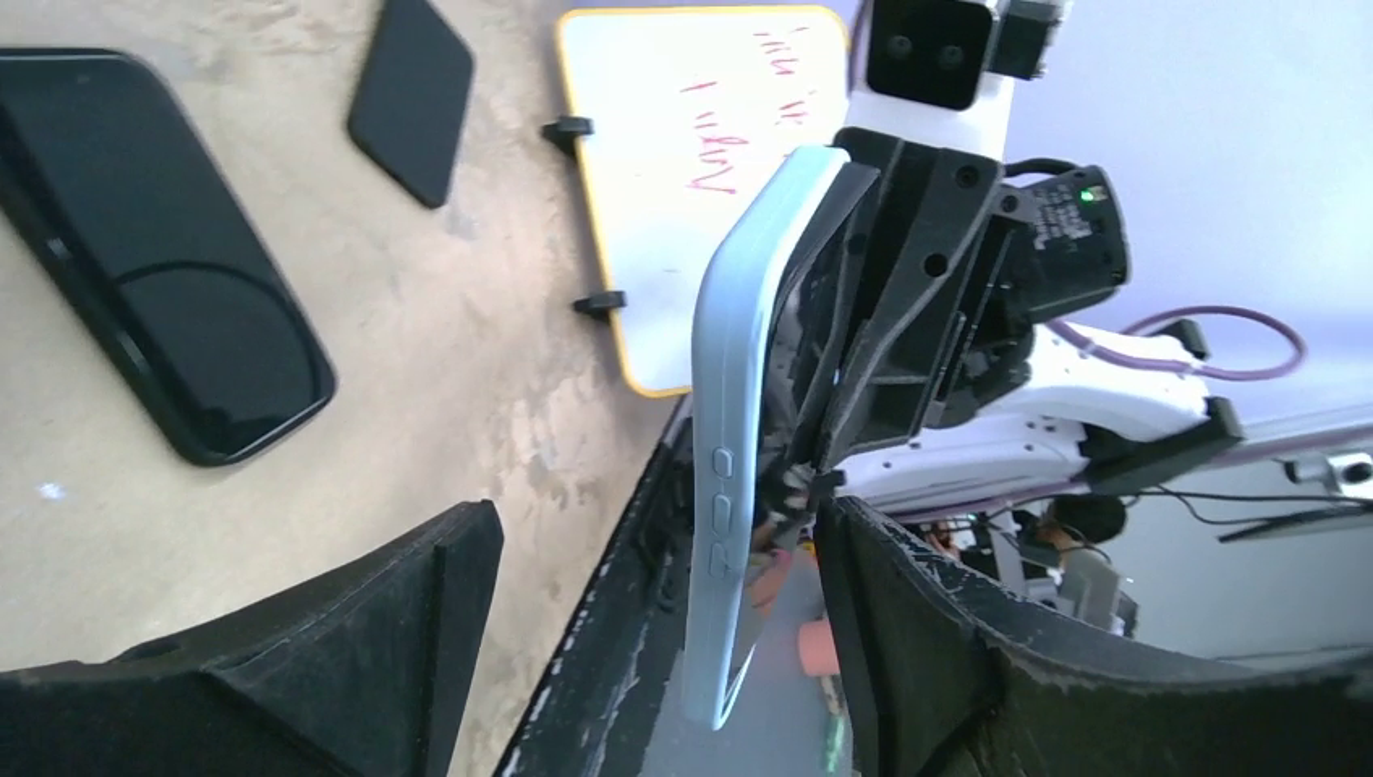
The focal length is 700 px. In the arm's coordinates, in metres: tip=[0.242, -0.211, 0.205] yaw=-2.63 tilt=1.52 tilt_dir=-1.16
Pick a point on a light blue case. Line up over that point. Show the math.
Light blue case: pixel (740, 282)
Spot straight below the gripper: (106, 637)
Offset right in the image ≈ -0.043 m, after correcting for the viewing angle (in raw pixels, the point is right of the landing spot)
Offset up in the image ≈ 0.014 m
Image right, in the arm's axes = (cos(yaw), sin(yaw)) = (cos(-2.63), sin(-2.63)) = (-0.872, -0.490)
Image up, in the arm's axes = (-sin(yaw), cos(yaw)) = (0.490, -0.872)
Move = offset right × image right + offset up × image up = -0.043 × (-0.872, -0.490) + 0.014 × (0.490, -0.872) = (0.044, 0.009) m
Target = tip + move = (0.242, -0.211) + (0.044, 0.009) = (0.286, -0.202) m
Distance to move = √(0.044² + 0.009²) = 0.045 m
Lined up before the move (within 0.02 m)? 0.045 ≥ 0.02, so no
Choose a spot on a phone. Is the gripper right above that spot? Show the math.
Phone: pixel (117, 198)
Spot straight below the gripper: (106, 637)
Offset right in the image ≈ -0.067 m
Offset up in the image ≈ 0.133 m
Image right, in the arm's axes = (cos(yaw), sin(yaw)) = (cos(-2.63), sin(-2.63)) = (-0.872, -0.490)
Image up, in the arm's axes = (-sin(yaw), cos(yaw)) = (0.490, -0.872)
Move = offset right × image right + offset up × image up = -0.067 × (-0.872, -0.490) + 0.133 × (0.490, -0.872) = (0.124, -0.083) m
Target = tip + move = (0.242, -0.211) + (0.124, -0.083) = (0.366, -0.294) m
Distance to move = √(0.124² + (-0.083)²) = 0.149 m
Lined up (within 0.02 m)? 0.149 ≥ 0.02, so no
